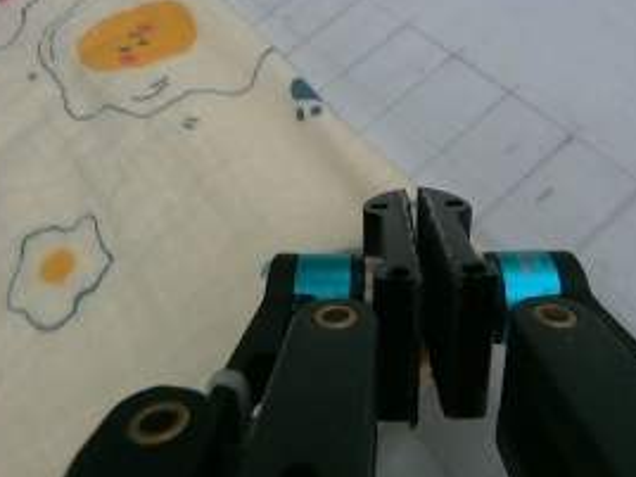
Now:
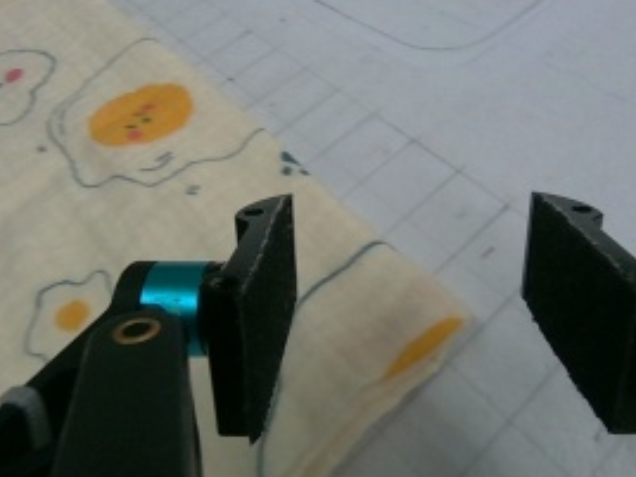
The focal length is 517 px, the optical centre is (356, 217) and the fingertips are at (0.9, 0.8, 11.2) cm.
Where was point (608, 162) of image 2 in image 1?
out of view
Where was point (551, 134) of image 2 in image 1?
[634, 42]
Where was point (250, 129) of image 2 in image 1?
[259, 50]
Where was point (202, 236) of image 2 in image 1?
[200, 176]
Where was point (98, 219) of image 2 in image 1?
[88, 156]
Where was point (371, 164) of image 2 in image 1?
[401, 86]
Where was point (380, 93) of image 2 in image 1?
out of view
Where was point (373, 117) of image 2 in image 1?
[406, 27]
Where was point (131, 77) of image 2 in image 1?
out of view
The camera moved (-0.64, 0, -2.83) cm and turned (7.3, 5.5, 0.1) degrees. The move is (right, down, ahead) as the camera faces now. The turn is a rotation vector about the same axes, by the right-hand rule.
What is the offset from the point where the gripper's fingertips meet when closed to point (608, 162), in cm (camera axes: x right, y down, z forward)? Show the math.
Match in image 1: out of view, so can't triangulate
Depth by eye: about 15.9 cm
Right of the camera = (x - centre x) * depth / focal length = (608 - 356) * 15.9 / 517 = 7.8 cm
Down from the camera = (y - centre y) * depth / focal length = (162 - 217) * 15.9 / 517 = -1.7 cm
Offset = (right, down, depth) - fingertips = (7.8, -1.7, 15.9) - (0.9, 0.8, 11.2) = (6.9, -2.5, 4.7) cm
Would closing now pinch that exact spot? no
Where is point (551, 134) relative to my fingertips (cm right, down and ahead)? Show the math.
Match in image 1: (634, 42)
Lens distortion: small
Without the rotation = (634, 42) rotated by (-7.3, -5.5, -0.1) degrees = (565, 118)
Parallax in y = 118 - 134 = -16 px
Pixels from centre = 118 - 217 = -99 px
Depth = (focal length * move down - pixels from centre * move ahead) / parallax = (517 * 0 - (-99) * (-2.83)) / (-16) = (0 - 280.17) / (-16) = -280.17 / (-16) = 17.5 cm
Right of the camera = (x - centre x) * depth / focal length = (551 - 356) * 17.5 / 517 = 6.6 cm
Down from the camera = (y - centre y) * depth / focal length = (134 - 217) * 17.5 / 517 = -2.8 cm
Offset = (right, down, depth) - fingertips = (6.6, -2.8, 17.5) - (0.9, 0.8, 11.2) = (5.7, -3.6, 6.3) cm
Would closing now pinch that exact spot? no
